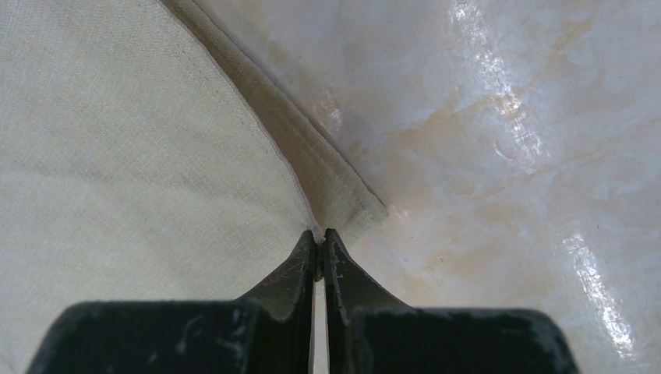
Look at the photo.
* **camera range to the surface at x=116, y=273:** 0.219 m.
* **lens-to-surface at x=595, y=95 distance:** 0.125 m.
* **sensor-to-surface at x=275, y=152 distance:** 0.160 m.
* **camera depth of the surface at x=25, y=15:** 0.152 m.
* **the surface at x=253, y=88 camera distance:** 0.148 m.
